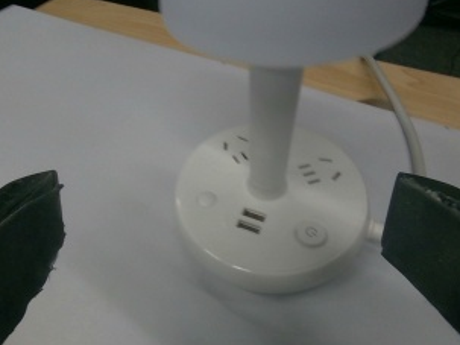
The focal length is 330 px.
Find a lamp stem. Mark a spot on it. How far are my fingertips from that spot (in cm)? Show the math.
Where the fingertips would meet: at (213, 184), depth ≈ 11.2 cm
Lamp stem: at (277, 84), depth ≈ 13.8 cm
Forward = object depth − fingertip depth = 13.8 − 11.2 = 2.6 cm
Right of the fingertips ≈ 2.9 cm
Down from the fingertips ≈ -4.0 cm
Distance = √(forward² + right² + down²) = √(2.6² + 2.9² + (-4.0)²) = 5.6 cm
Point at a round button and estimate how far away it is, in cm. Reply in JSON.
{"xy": [310, 230], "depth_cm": 17.9}
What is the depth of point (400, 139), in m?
0.251
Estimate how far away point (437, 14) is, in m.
1.450
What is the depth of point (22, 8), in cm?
51.3
